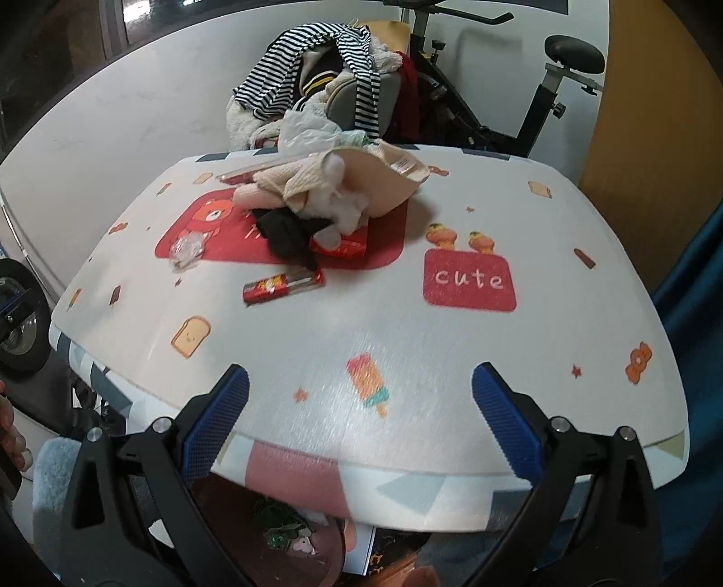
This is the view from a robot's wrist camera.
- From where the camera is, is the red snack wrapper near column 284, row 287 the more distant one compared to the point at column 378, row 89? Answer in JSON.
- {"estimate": false}
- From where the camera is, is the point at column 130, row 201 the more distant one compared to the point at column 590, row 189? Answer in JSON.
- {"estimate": true}
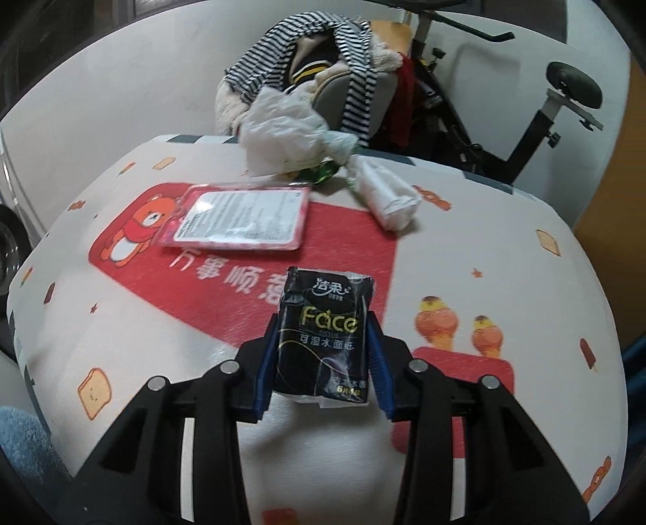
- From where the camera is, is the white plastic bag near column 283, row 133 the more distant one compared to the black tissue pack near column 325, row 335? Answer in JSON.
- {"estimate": true}
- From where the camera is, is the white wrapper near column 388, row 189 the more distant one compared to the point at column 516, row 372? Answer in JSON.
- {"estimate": true}
